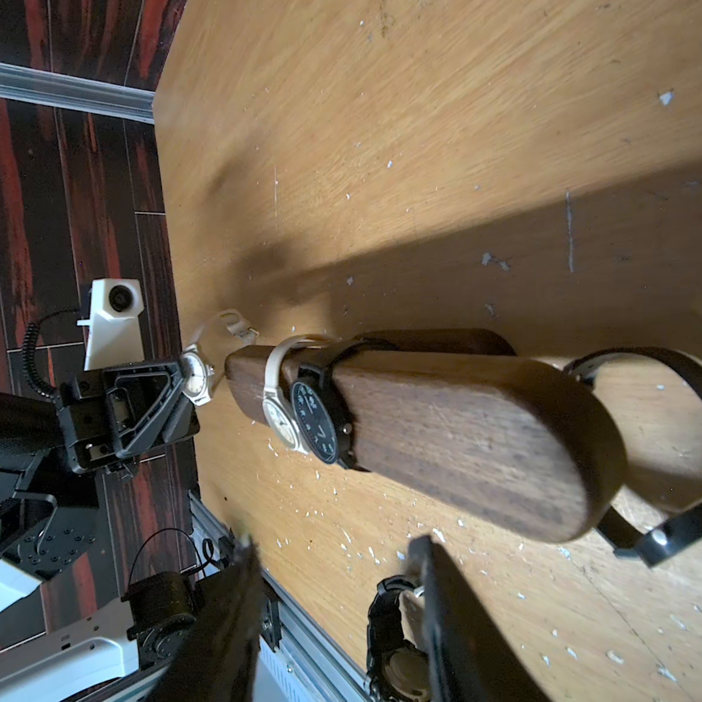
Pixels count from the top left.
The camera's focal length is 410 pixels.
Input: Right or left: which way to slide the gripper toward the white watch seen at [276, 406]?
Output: left
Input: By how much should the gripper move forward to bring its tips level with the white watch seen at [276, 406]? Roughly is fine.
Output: 0.11 meters
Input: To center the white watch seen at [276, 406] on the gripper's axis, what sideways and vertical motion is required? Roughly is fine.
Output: left by 0.03 meters; down by 0.04 meters
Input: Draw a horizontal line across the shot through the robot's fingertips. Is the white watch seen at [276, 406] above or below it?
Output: above
